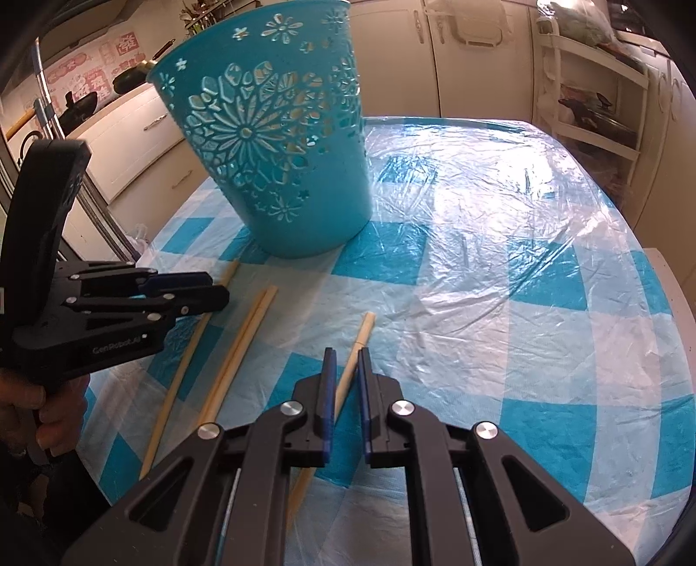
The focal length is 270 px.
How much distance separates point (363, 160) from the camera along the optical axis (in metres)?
0.162

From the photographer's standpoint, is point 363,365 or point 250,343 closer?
point 363,365

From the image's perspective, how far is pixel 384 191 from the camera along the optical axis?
0.217 meters

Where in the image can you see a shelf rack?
(600,109)

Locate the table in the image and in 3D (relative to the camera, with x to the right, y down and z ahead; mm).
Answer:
(522, 261), at (110, -19, 142)

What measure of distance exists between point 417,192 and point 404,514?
21.7cm

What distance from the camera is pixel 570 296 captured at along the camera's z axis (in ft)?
0.387

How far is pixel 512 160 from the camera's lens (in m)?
0.211

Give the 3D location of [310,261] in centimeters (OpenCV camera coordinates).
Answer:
(-2.6, -2.1, 18.4)

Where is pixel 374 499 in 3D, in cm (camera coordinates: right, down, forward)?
(1.1, 8.6, 8.7)

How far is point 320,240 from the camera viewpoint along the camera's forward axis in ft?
0.579

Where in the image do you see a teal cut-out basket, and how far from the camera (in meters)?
(282,174), 0.131 meters

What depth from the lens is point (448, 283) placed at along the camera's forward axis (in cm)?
14.7

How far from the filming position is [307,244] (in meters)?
0.177

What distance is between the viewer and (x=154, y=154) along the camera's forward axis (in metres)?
0.819

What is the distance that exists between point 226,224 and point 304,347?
172mm

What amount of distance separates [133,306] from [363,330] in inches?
4.91

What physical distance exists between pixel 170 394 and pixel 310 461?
12.7cm

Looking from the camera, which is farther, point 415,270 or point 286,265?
point 286,265

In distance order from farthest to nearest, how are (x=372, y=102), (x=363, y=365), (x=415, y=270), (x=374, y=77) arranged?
(x=372, y=102) > (x=374, y=77) > (x=415, y=270) > (x=363, y=365)
